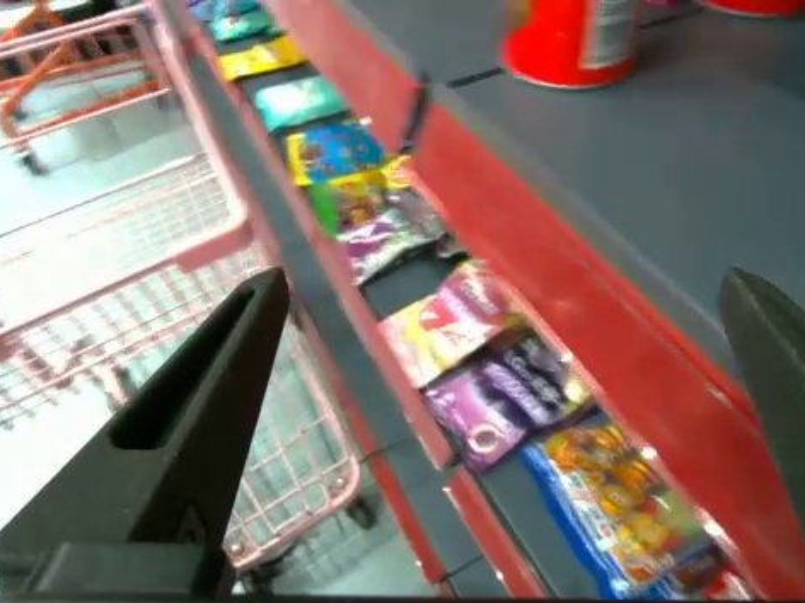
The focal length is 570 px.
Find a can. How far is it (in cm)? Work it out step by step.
Pixel: (570, 43)
Opposite edges: (505, 44), (635, 44)
Span in the image = 635 - 505 = 130 px
Real span ≈ 6.3 cm
Depth = focal length * real span / span in the image = 570 * 6.3 / 130 = 27.6 cm
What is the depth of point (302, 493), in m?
1.072
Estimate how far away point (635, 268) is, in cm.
20.8
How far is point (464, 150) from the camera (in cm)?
26.7
